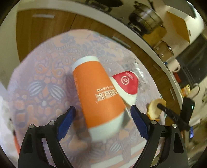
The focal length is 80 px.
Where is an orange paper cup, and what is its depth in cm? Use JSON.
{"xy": [98, 95], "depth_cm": 9.8}
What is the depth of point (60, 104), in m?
0.111
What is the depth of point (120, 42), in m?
0.422
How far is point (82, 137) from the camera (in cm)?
10.4
